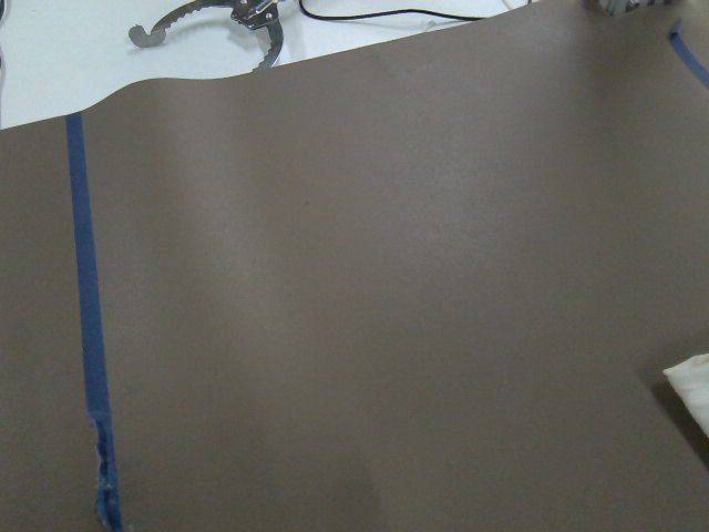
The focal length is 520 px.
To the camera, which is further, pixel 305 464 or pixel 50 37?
pixel 50 37

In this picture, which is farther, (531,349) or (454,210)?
(454,210)

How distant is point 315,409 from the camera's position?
0.232 metres

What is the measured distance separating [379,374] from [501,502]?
0.074 m

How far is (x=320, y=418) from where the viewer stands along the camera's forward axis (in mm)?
230

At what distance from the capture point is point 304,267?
270 millimetres

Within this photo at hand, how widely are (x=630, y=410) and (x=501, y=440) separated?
0.061 meters

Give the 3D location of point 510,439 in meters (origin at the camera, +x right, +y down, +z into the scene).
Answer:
(0.068, 0.074, 0.225)

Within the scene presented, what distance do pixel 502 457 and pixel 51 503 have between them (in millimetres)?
191

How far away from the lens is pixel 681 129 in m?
0.317

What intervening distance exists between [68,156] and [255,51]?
264 millimetres

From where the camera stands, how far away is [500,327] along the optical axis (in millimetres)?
251

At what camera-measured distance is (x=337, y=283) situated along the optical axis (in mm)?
265

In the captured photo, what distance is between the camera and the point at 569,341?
0.247 m

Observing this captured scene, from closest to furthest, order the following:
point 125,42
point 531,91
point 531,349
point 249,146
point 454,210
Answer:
point 531,349, point 454,210, point 249,146, point 531,91, point 125,42

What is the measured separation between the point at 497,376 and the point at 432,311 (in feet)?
0.142

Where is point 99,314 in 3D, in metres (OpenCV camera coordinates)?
(-0.128, 0.023, 0.257)

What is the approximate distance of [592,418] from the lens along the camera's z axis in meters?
0.229

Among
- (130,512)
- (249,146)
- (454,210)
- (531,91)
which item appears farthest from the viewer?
(531,91)

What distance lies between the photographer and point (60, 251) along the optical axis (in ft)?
0.904

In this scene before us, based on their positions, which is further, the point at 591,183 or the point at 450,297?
the point at 591,183

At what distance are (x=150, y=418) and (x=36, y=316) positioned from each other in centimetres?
8.4

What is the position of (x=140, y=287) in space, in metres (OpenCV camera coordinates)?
(-0.110, 0.010, 0.264)
